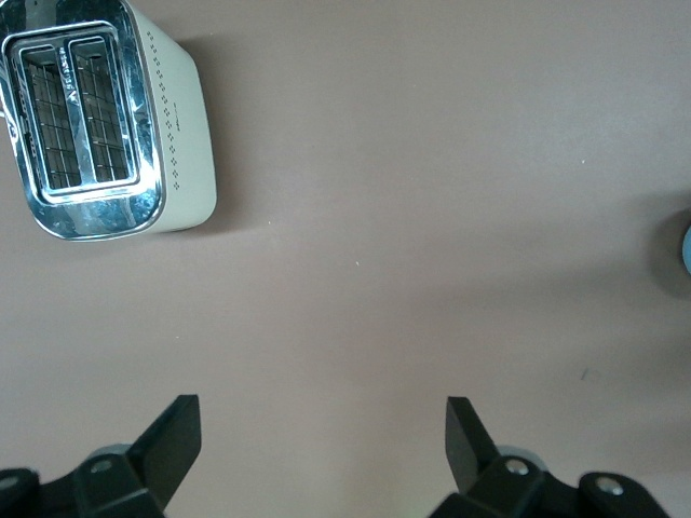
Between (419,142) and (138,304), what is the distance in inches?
18.69

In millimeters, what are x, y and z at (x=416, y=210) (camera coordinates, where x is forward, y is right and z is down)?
(588, 94, -74)

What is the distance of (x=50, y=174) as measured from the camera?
43.5 cm

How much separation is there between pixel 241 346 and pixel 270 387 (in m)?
0.077

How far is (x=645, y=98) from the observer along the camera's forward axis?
555 millimetres

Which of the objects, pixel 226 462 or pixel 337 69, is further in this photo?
pixel 226 462

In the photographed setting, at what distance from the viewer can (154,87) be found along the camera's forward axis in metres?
0.429

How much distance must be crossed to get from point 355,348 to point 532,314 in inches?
10.27

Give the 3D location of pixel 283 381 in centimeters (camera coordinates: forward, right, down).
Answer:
(63.2, -9.9, 17.8)

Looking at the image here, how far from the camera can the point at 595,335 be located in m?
0.601

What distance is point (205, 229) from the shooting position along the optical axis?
606 mm

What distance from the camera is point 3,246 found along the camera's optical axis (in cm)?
62.3

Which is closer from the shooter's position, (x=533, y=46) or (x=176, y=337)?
(x=533, y=46)

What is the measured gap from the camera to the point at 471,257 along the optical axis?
594 millimetres

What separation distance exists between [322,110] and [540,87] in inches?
11.65

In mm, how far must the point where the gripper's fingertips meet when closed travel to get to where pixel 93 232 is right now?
391

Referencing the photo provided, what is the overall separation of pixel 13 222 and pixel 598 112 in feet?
2.789

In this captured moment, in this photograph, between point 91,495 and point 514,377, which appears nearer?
point 91,495

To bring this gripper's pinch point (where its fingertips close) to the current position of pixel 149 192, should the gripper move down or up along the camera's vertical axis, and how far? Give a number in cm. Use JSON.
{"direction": "up", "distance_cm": 13.6}

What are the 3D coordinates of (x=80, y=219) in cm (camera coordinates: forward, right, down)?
(43.7, -28.3, -4.6)

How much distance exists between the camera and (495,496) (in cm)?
9.2

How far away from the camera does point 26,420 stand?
0.659 metres

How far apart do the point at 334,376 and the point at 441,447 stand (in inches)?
7.77

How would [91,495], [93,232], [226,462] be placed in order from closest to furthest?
1. [91,495]
2. [93,232]
3. [226,462]

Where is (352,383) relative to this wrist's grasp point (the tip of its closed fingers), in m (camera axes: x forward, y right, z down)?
(0.463, 0.016, 0.118)

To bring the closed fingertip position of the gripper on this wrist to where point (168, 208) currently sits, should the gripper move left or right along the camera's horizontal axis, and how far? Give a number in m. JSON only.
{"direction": "left", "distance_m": 0.185}

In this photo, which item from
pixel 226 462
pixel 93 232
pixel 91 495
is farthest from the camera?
pixel 226 462
